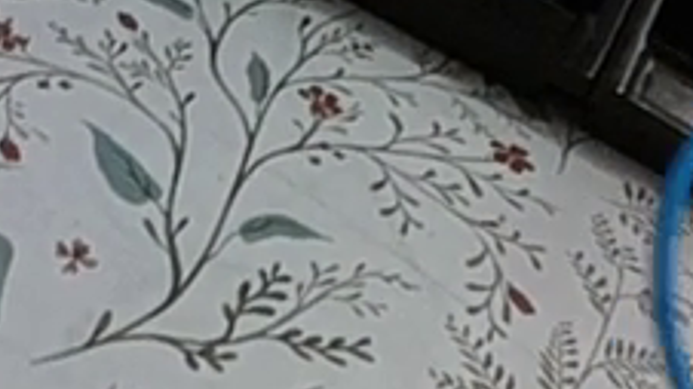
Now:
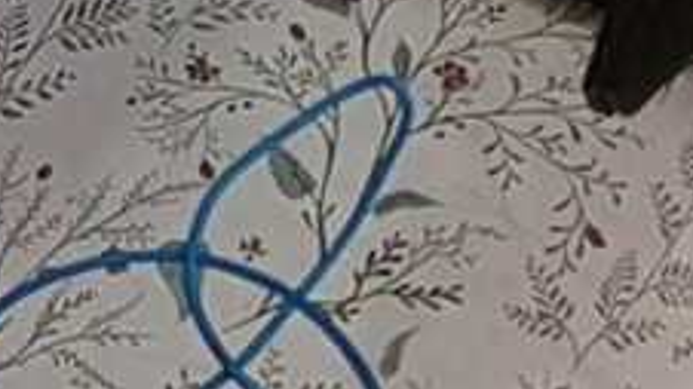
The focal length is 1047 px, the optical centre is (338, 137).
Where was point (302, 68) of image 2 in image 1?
[134, 59]
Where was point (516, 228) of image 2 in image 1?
[426, 279]
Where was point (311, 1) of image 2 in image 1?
out of view
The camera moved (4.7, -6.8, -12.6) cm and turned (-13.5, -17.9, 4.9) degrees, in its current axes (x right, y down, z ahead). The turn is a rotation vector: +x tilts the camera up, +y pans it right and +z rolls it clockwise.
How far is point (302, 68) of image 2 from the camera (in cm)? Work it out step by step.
In image 1: (134, 59)
Lens distortion: small
Corrected for the turn = (134, 59) rotated by (13.5, 17.9, -4.9) degrees = (447, -193)
Parallax in y = -193 - 68 = -261 px
Pixels from centre = -193 - 137 = -330 px
Depth = (focal length * move down - pixels from centre * move ahead) / parallax = (1047 * (-6.8) - (-330) * (-12.6)) / (-261) = (-7119.6 - 4158) / (-261) = -11277.6 / (-261) = 43.2 cm
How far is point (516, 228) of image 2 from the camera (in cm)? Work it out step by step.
In image 1: (426, 279)
Lens distortion: small
Corrected for the turn = (426, 279) rotated by (13.5, 17.9, -4.9) degrees = (778, 7)
Parallax in x = 778 - 516 = 262 px
Pixels from centre = 778 - 338 = 440 px
Depth = (focal length * move right - pixels from centre * move ahead) / parallax = (1047 * 4.7 - 440 * (-12.6)) / 262 = (4920.9 - (-5544)) / 262 = 10464.9 / 262 = 39.9 cm
